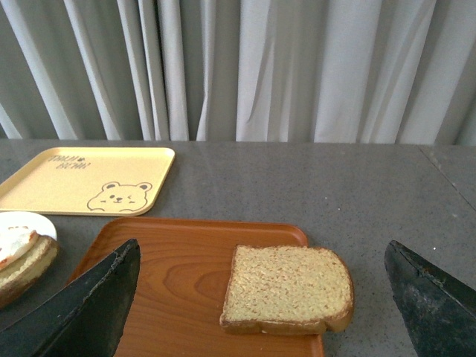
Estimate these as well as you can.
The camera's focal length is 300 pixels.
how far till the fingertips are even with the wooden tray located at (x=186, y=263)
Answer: For the fingertips to be even with the wooden tray located at (x=186, y=263), the arm must advance 21.8 centimeters.
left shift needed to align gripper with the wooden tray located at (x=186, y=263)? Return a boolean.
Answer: true
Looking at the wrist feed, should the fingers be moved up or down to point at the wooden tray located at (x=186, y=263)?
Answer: In the wrist camera frame, the gripper points at the wooden tray located at (x=186, y=263) by going down.
